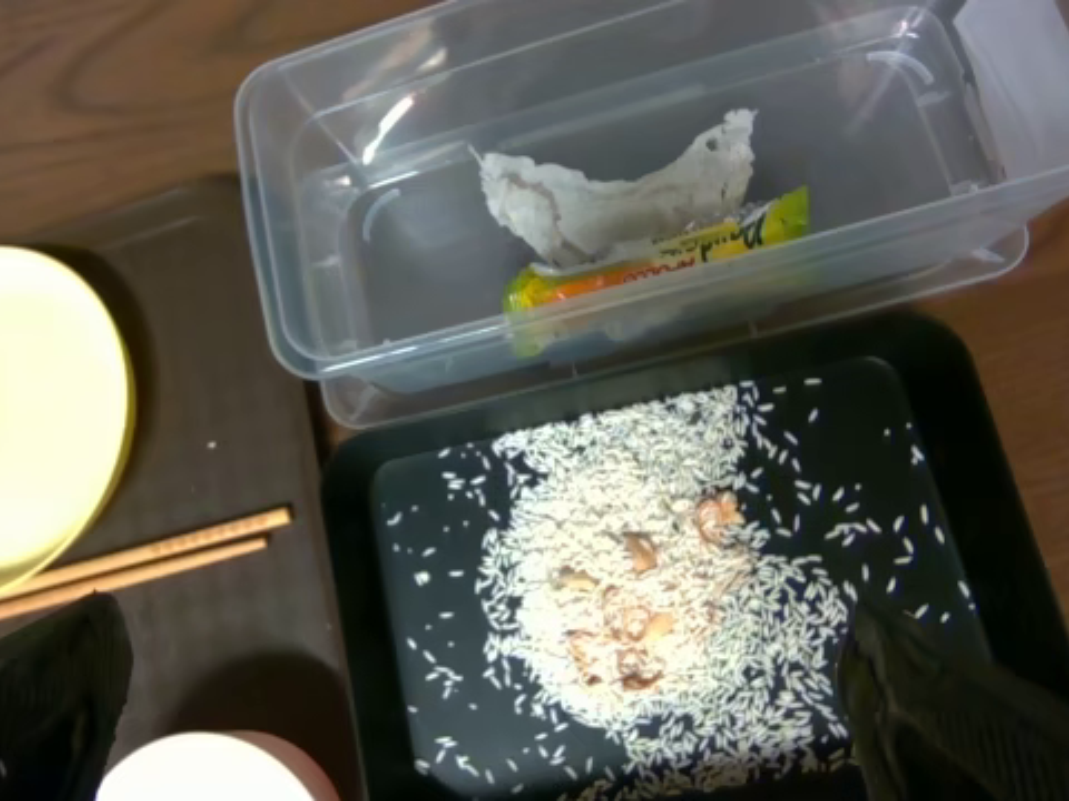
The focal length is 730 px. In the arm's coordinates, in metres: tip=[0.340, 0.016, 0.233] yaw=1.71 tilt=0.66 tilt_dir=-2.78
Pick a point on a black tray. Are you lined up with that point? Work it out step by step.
Black tray: at (894, 368)
Spot straight below the gripper: (567, 586)
Gap right in the image ≈ 0.145 m
Gap up in the image ≈ 0.095 m
Image right, in the arm's axes = (cos(yaw), sin(yaw)) = (cos(1.71), sin(1.71)) = (-0.139, 0.990)
Image up, in the arm's axes = (-sin(yaw), cos(yaw)) = (-0.990, -0.139)
Move = gap right × image right + gap up × image up = 0.145 × (-0.139, 0.990) + 0.095 × (-0.990, -0.139) = (-0.114, 0.130) m
Goal = tip + move = (0.340, 0.016) + (-0.114, 0.130) = (0.226, 0.146) m
Distance to move = √((-0.114)² + 0.130²) = 0.173 m
Lined up (within 0.02 m)? 0.173 ≥ 0.02, so no
